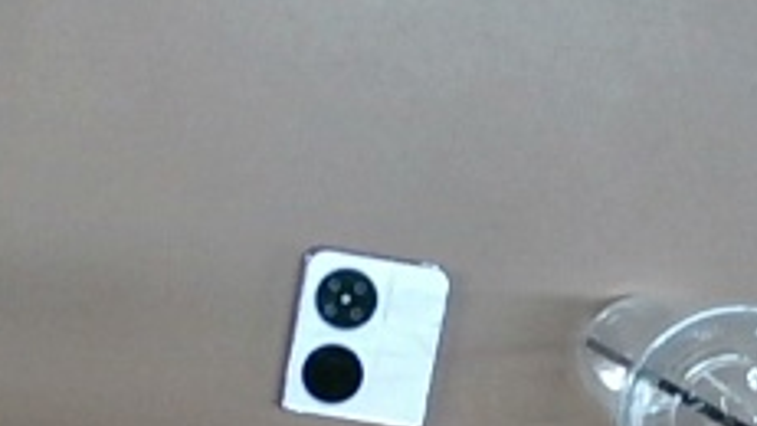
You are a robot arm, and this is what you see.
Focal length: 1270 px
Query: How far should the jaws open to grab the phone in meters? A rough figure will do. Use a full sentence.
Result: The real-world width of the phone is close to 0.08 m.
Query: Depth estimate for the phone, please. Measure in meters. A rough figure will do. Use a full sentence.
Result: The distance between the lens and the phone is 0.65 m.
